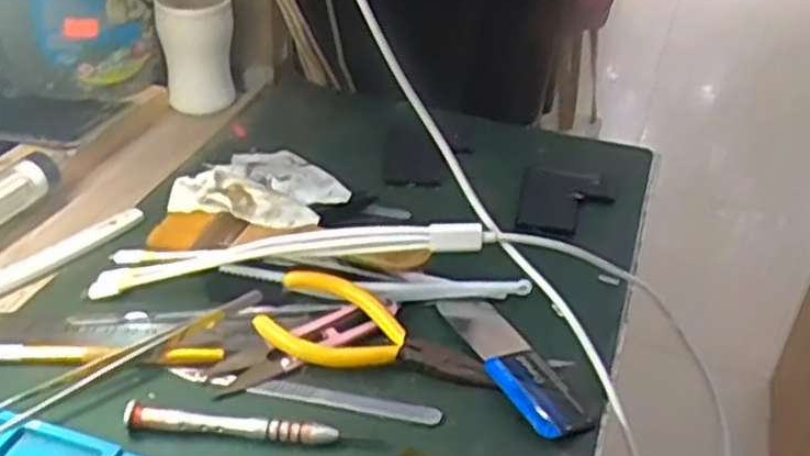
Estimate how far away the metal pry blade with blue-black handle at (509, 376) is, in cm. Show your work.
Edges: (459, 301), (574, 434)
True span parallel to the image plane ≈ 8.9 cm
Span in the image = √((574 − 459)² + (434 − 301)²) = 176 px
Focal length ≈ 820 px
Depth = focal length × true span / span in the image = 820 × 8.9 / 176 = 41.5 cm
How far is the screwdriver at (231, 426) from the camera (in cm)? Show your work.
Edges: (123, 414), (341, 434)
True span parallel to the image plane ≈ 9.8 cm
Span in the image = √((341 − 123)² + (434 − 414)²) = 219 px
Depth = focal length × true span / span in the image = 820 × 9.8 / 219 = 36.7 cm
